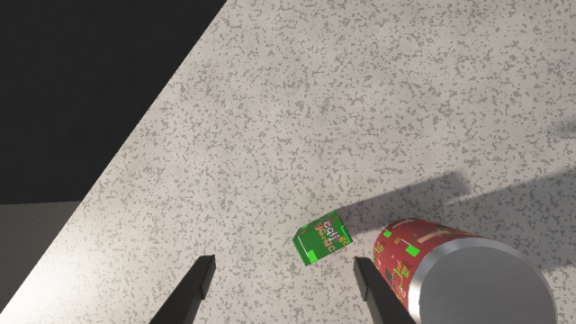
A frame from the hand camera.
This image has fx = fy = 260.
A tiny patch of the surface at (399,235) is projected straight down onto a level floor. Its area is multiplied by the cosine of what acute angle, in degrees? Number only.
90

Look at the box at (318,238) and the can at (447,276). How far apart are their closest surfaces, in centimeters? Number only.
2.9

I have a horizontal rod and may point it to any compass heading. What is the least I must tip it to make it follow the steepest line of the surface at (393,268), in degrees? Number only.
90

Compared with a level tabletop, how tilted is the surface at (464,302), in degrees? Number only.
0

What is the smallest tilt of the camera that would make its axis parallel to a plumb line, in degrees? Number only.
10

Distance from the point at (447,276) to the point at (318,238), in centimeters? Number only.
8.6

